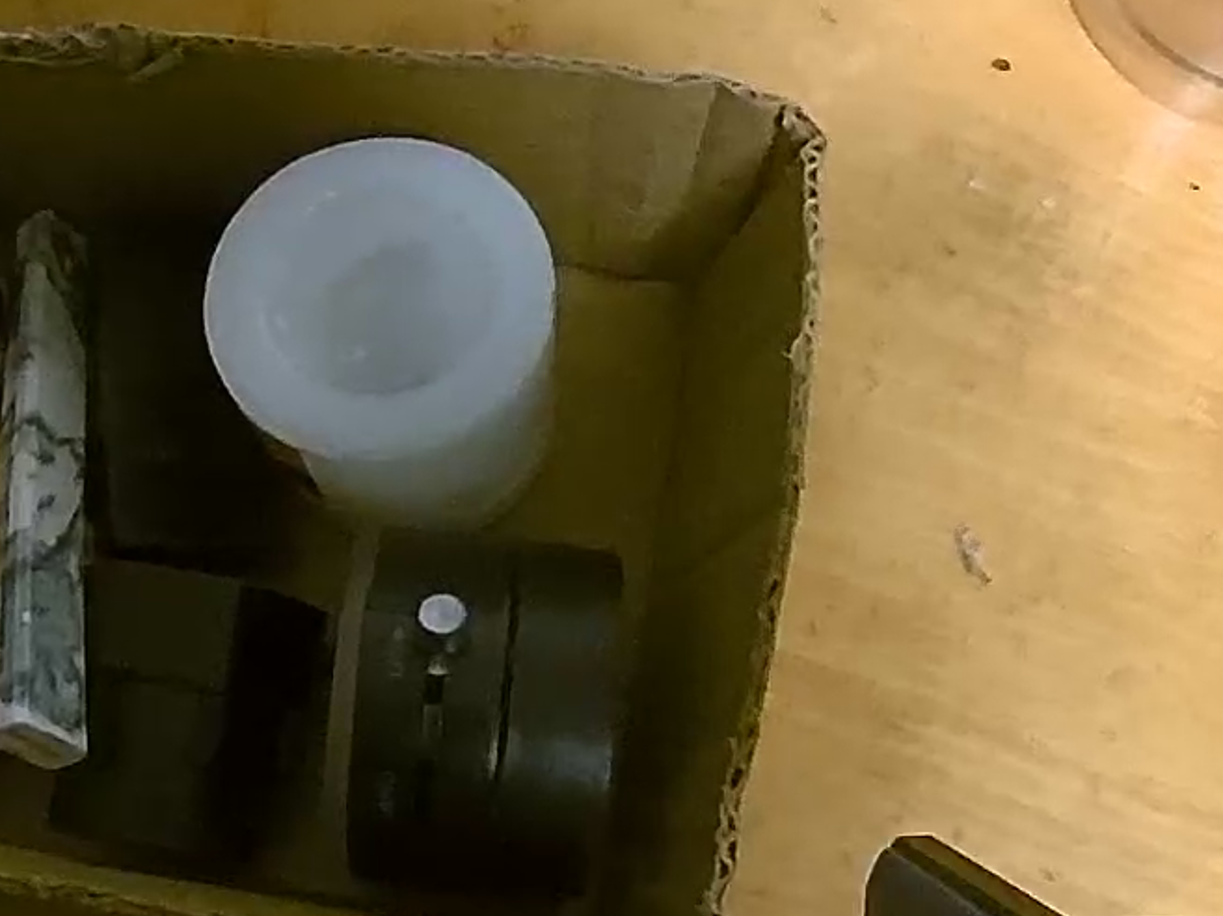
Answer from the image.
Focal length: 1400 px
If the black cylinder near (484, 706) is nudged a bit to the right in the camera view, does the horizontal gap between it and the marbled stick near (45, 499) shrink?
No.
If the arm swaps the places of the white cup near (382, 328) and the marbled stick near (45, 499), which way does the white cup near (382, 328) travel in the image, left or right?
Left.
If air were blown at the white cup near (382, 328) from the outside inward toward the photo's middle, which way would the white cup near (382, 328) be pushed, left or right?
Right.
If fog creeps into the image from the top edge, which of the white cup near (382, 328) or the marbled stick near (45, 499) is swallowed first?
The white cup.
